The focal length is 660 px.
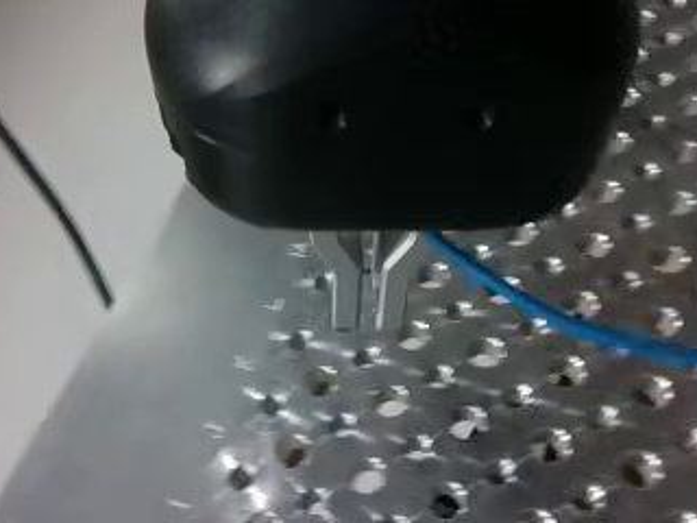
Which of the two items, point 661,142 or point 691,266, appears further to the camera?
point 661,142

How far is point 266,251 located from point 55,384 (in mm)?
75

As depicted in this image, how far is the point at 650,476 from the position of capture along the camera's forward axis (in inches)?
6.16

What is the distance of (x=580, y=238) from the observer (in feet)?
0.64

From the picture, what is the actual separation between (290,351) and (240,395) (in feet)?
0.06

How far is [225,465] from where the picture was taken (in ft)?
0.56

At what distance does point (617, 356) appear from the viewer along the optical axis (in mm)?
174

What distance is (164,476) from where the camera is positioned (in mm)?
172

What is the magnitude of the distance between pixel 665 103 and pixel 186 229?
16.0 centimetres

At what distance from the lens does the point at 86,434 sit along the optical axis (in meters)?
0.18

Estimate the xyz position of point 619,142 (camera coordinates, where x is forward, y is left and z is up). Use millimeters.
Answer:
(212, -84, 37)

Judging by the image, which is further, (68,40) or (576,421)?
(68,40)

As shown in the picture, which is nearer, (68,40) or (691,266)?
(691,266)

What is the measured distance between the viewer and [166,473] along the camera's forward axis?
172mm

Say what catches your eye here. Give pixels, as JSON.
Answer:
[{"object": "blue cable", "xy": [602, 332]}, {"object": "loose black wire", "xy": [22, 164]}]

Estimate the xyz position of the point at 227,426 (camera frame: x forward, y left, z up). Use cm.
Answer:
(17.7, 3.3, -4.5)

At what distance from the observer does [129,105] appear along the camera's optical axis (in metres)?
0.26
